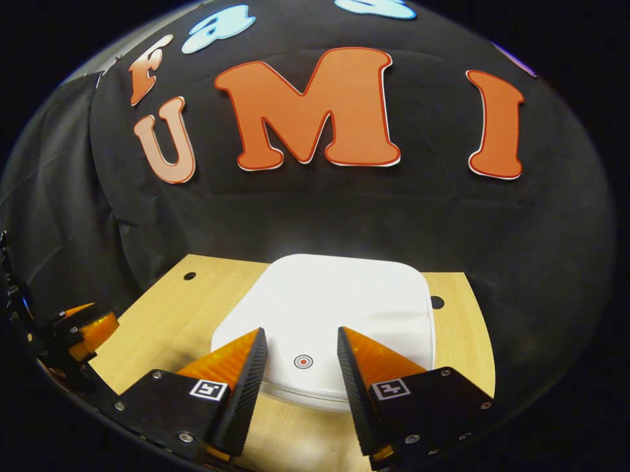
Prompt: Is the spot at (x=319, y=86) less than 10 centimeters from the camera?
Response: No.

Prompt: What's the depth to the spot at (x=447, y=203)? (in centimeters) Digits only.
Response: 39.9

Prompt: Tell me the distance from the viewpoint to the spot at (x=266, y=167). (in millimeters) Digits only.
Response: 428

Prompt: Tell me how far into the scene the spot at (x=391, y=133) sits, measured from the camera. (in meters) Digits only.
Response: 0.321

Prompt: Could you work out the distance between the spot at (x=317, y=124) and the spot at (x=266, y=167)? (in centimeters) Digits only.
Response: 15.8

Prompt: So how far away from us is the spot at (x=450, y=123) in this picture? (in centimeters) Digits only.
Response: 27.4

